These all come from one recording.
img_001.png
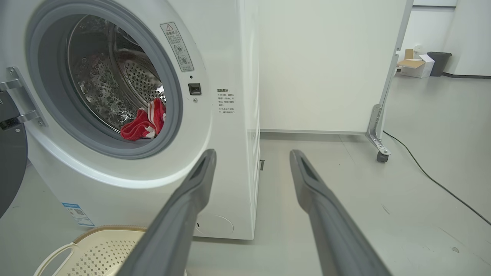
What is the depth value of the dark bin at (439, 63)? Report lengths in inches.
85.4 inches
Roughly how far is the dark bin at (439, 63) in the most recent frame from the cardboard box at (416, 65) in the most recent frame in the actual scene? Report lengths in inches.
11.8 inches
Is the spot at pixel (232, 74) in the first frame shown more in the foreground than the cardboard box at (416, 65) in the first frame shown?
Yes
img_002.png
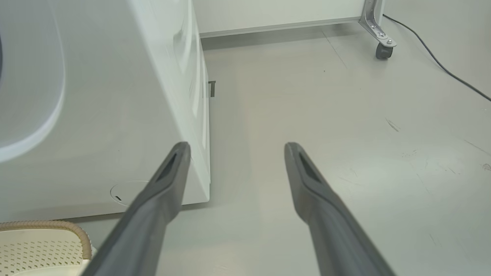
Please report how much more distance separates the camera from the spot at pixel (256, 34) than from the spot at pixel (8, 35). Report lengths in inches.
29.4 inches
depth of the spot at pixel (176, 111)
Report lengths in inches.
11.5 inches
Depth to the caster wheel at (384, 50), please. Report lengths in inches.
30.0 inches
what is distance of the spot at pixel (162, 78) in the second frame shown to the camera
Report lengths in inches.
9.9 inches
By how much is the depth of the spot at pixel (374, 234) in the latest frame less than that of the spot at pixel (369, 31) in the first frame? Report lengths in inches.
11.7 inches
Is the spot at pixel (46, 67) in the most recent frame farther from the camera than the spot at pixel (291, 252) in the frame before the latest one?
No
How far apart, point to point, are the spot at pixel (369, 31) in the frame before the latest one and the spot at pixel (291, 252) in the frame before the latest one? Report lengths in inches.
34.3 inches
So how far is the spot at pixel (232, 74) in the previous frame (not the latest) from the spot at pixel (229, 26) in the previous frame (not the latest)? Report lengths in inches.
2.6 inches
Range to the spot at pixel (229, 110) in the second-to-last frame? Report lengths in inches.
13.2 inches
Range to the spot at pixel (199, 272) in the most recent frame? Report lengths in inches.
15.5 inches
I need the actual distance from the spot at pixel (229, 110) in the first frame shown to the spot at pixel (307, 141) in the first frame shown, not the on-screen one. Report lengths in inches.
31.6 inches
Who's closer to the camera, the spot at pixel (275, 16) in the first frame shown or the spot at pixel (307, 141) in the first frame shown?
The spot at pixel (275, 16) in the first frame shown
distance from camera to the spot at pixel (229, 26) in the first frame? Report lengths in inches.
10.7 inches
